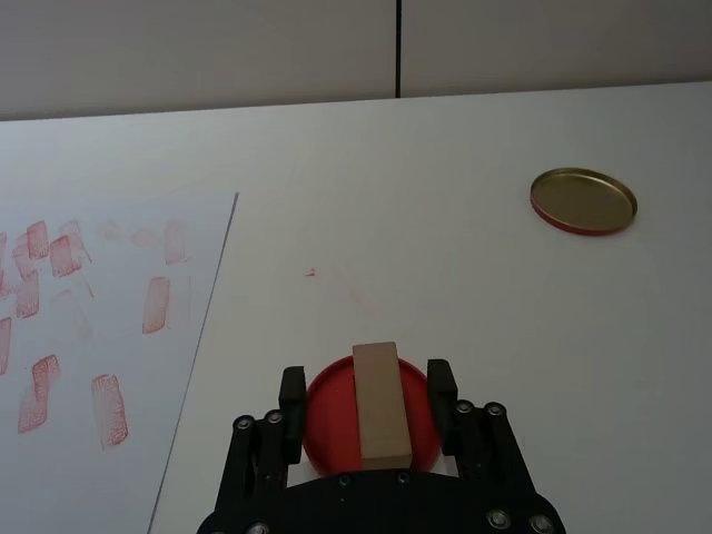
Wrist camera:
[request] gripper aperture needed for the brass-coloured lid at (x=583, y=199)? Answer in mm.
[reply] 68 millimeters
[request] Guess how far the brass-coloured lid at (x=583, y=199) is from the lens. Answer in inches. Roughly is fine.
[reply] 11 inches
